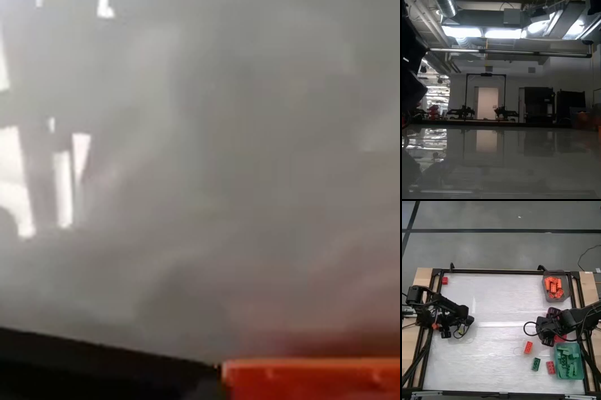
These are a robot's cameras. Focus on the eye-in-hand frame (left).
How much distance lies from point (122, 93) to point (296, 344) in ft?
0.201

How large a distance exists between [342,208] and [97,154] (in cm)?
2.6

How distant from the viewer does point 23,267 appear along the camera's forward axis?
0.334ft

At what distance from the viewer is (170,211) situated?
0.270 feet

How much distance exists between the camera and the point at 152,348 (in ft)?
0.407

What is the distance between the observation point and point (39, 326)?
0.400 feet

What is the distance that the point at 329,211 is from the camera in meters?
0.077

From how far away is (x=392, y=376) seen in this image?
0.094 meters

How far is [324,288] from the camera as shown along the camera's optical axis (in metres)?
0.093

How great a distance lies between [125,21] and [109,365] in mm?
80

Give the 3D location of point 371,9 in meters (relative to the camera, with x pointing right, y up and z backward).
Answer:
(0.012, 0.013, -0.052)

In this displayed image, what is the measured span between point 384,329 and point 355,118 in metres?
0.049

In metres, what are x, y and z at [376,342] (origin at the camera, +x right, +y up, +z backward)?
(0.027, -0.021, -0.107)

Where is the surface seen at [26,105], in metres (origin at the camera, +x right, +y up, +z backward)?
(-0.015, 0.008, -0.068)

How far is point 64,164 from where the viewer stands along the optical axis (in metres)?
0.076

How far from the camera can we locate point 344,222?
79mm
